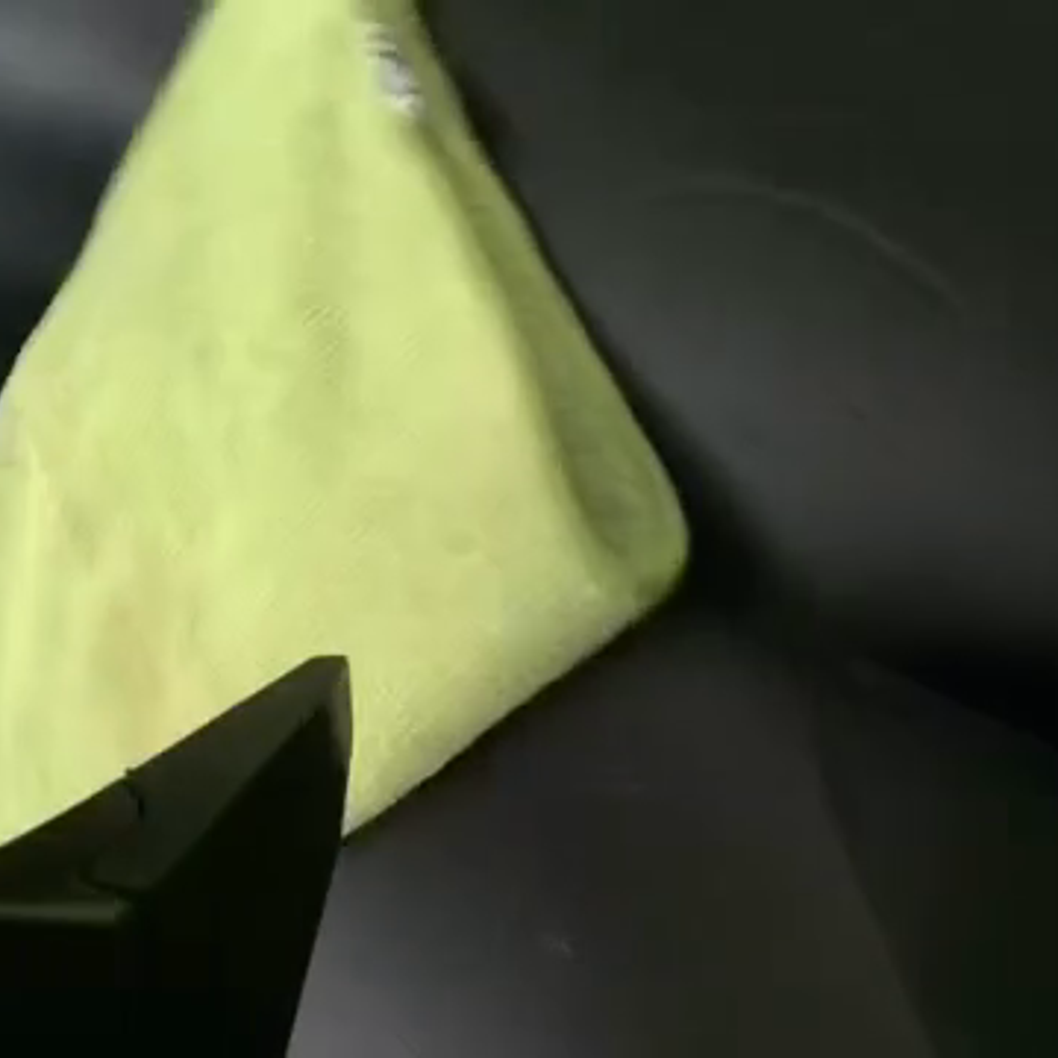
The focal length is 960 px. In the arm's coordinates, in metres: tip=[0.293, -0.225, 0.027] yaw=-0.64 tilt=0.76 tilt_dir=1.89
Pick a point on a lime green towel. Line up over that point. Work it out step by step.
Lime green towel: pixel (318, 456)
Where the gripper would land: (708, 682)
Gap right in the picture ≈ -0.076 m
Gap up in the picture ≈ 0.039 m
Picture right, in the arm's axes = (cos(yaw), sin(yaw)) = (cos(-0.64), sin(-0.64)) = (0.802, -0.597)
Picture up, in the arm's axes = (-sin(yaw), cos(yaw)) = (0.597, 0.802)
Move = gap right × picture right + gap up × picture up = -0.076 × (0.802, -0.597) + 0.039 × (0.597, 0.802) = (-0.038, 0.077) m
Target = tip + move = (0.293, -0.225) + (-0.038, 0.077) = (0.255, -0.148) m
Distance to move = √((-0.038)² + 0.077²) = 0.086 m
Lined up to begin with (within 0.02 m)? 0.086 ≥ 0.02, so no
